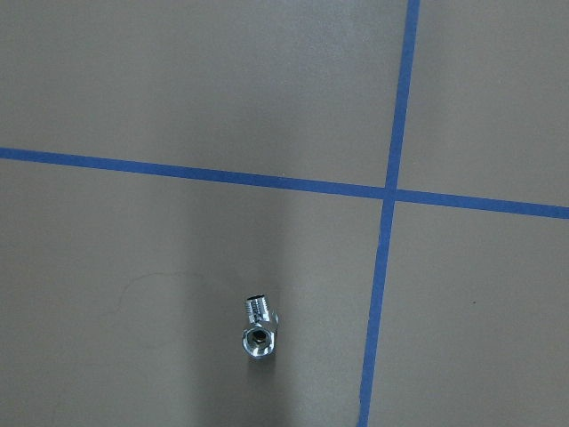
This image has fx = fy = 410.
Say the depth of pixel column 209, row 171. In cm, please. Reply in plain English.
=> 36.6 cm, roughly.
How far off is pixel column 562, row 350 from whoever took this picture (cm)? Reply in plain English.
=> Depth: 34.6 cm.
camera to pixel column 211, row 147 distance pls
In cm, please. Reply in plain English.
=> Somewhere near 36.5 cm.
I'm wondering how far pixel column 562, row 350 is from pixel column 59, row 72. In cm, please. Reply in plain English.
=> Just about 50.6 cm.
